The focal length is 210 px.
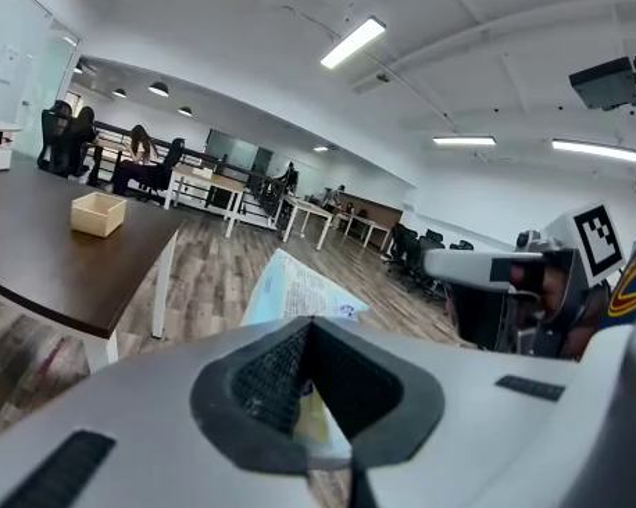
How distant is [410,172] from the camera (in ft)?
15.768

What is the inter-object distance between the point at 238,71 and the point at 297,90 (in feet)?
3.704

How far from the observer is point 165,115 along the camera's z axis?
14.214 feet

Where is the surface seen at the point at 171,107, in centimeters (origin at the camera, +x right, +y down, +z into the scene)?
(-421.1, -402.4, 425.7)

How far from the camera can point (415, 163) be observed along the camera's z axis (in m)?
4.775

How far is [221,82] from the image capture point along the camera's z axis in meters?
2.531

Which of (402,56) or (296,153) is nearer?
(402,56)

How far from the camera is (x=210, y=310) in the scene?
143.7 cm

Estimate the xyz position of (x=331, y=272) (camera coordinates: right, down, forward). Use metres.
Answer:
(0.193, 0.278, 3.094)

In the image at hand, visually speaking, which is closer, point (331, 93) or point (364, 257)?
point (331, 93)

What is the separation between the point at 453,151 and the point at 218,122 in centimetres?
600.1

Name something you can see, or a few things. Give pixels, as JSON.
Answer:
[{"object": "box", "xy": [97, 214]}, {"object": "packet", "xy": [293, 289]}]

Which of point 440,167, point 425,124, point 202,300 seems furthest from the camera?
point 440,167

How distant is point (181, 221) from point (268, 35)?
149.47 inches

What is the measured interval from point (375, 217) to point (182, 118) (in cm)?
648.5

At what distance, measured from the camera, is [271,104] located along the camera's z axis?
3.014 meters

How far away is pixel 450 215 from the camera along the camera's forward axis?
4.344 m

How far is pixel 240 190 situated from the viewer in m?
2.527
